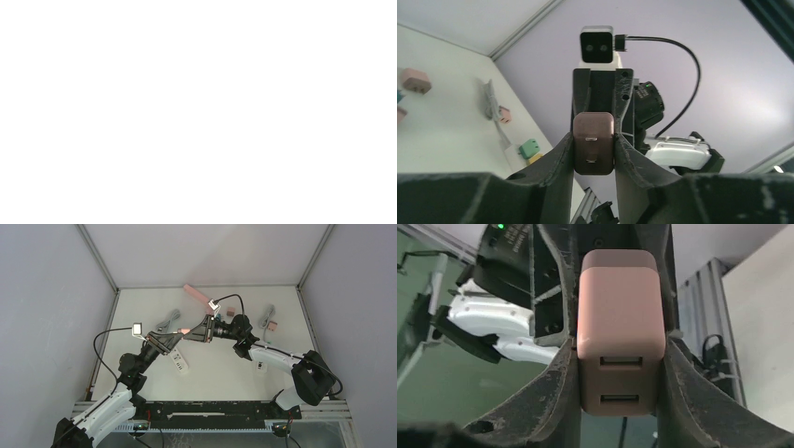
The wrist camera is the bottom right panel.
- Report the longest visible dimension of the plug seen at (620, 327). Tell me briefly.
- Looks like 54 millimetres.
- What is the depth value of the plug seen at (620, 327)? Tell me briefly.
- Roughly 114 millimetres.
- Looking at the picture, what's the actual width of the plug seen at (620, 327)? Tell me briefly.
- The plug seen at (620, 327): about 25 millimetres.
